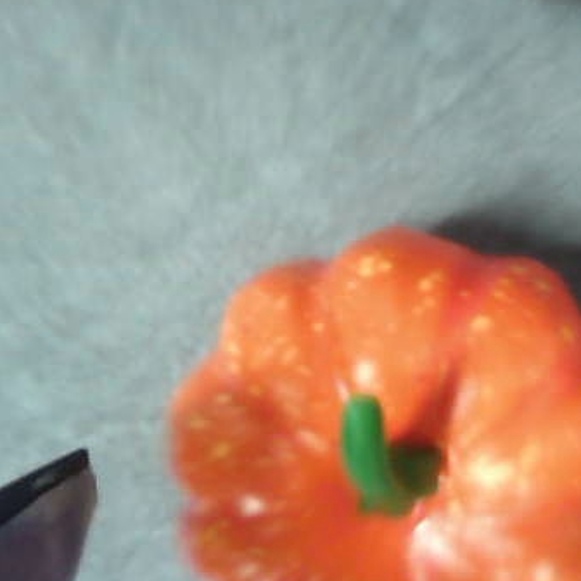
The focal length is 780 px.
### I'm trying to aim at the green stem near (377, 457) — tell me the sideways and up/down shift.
Right: 0.1 cm, up: 1.6 cm.

